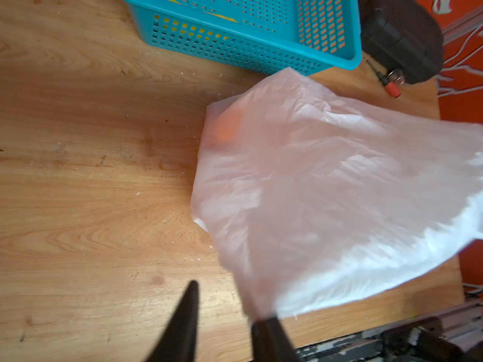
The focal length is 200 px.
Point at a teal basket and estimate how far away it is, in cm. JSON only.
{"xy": [261, 35], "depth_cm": 24.2}
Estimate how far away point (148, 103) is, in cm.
28.9
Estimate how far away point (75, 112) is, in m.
0.254
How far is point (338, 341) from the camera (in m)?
0.363
